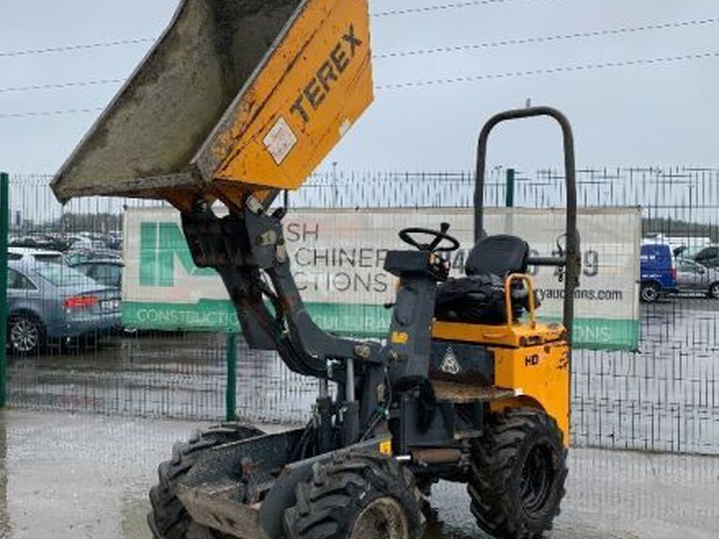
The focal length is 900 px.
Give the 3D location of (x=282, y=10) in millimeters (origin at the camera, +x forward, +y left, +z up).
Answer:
(4638, 393, 1322)

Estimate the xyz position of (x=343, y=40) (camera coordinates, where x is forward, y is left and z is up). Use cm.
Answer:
(434, 8, 110)

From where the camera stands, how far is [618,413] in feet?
31.8

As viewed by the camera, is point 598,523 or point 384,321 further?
point 384,321

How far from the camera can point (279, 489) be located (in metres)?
4.08

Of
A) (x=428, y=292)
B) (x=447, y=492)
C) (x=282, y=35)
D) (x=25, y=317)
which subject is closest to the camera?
(x=282, y=35)

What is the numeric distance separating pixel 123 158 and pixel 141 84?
1.39ft

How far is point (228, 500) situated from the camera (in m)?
4.37

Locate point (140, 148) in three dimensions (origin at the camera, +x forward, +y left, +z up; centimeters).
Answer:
(448, 109, 60)

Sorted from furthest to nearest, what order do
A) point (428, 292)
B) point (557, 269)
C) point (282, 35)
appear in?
point (557, 269)
point (428, 292)
point (282, 35)

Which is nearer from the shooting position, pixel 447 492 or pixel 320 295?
pixel 447 492

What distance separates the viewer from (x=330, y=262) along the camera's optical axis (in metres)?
8.68

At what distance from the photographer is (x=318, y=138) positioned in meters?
4.32

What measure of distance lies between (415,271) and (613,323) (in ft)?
11.4

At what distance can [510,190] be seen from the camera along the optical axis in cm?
810

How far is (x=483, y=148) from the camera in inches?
254

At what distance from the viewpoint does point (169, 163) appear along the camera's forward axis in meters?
4.43

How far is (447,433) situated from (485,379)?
0.50 m

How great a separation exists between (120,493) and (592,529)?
329cm

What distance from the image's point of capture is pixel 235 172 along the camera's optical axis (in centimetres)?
389

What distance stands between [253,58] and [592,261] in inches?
168

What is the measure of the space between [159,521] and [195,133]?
6.58 ft
